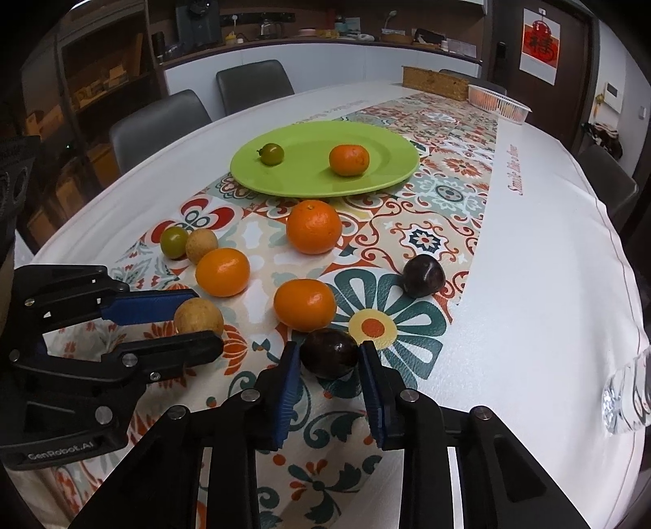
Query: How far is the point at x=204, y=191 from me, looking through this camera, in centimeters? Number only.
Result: 25.8
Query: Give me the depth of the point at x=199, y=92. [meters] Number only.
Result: 0.720
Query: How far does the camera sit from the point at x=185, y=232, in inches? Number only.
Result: 7.3
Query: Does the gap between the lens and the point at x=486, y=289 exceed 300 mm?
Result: no
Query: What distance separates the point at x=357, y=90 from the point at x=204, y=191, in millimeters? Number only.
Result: 678
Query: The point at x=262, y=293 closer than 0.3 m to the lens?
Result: yes
